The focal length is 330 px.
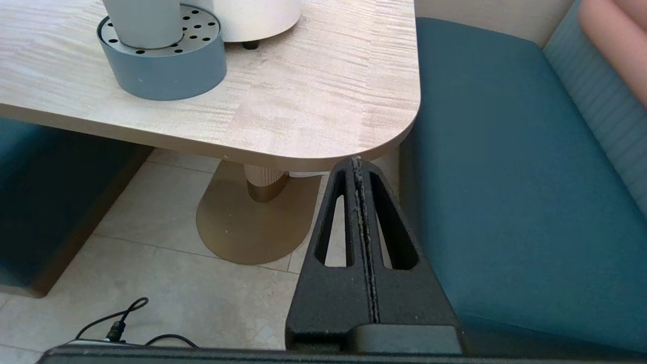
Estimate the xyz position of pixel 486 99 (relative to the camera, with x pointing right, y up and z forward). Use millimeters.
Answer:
(491, 256, 963)

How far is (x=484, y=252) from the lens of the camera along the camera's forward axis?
63.2 cm

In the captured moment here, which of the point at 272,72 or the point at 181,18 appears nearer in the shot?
the point at 181,18

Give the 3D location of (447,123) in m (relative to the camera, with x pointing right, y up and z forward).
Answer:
(0.337, 0.166, 0.872)

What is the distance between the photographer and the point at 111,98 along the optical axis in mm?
334

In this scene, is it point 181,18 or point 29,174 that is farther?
point 29,174

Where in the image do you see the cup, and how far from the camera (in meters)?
[142, 20], 0.291 meters

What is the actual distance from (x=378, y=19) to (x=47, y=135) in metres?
0.779

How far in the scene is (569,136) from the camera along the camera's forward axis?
2.931 ft

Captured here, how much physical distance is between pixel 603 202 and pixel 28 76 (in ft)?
3.537

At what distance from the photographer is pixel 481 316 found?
1.883ft

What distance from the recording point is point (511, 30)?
49.43 inches

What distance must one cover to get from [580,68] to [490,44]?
30.4 cm

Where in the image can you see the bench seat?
(505, 177)

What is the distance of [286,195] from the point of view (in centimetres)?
117.1

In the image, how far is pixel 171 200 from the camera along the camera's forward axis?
3.624ft

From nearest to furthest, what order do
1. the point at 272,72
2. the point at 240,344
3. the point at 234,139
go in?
the point at 234,139 → the point at 272,72 → the point at 240,344

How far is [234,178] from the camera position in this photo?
1197mm

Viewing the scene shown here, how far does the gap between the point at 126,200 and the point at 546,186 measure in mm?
1244
